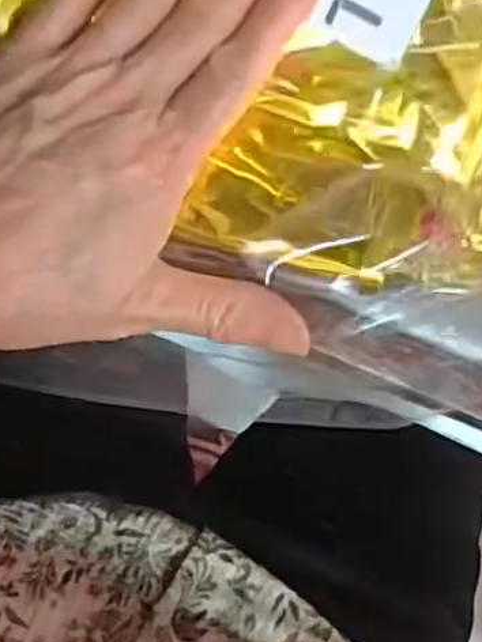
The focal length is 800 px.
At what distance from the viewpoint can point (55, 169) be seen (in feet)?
0.793

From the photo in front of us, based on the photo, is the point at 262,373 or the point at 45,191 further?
the point at 262,373

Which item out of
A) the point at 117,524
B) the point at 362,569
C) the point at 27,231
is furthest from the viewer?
the point at 362,569

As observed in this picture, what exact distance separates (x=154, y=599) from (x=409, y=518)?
267 millimetres

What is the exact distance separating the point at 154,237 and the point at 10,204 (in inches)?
1.90

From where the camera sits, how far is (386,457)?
57.4 cm

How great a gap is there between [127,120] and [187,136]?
0.066 feet

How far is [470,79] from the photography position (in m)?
0.309

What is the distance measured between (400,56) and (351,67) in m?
0.019

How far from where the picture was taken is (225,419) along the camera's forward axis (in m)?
0.583

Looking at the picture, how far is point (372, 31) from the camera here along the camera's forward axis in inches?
11.68

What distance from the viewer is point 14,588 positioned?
316mm

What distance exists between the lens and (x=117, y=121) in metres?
0.254

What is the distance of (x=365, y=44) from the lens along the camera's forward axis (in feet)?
0.974

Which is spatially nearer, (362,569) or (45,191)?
(45,191)

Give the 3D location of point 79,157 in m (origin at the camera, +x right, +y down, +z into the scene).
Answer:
(-0.050, -0.051, 0.245)

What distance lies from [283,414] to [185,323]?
32.7 centimetres

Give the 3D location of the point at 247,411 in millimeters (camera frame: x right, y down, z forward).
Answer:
(4, 66, 584)

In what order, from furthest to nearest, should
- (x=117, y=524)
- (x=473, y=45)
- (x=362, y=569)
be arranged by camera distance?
1. (x=362, y=569)
2. (x=117, y=524)
3. (x=473, y=45)

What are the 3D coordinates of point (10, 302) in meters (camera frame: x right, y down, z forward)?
(-0.070, -0.006, 0.240)

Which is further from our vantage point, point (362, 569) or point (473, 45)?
point (362, 569)

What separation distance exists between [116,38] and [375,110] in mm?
101

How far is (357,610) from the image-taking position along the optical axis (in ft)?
1.864
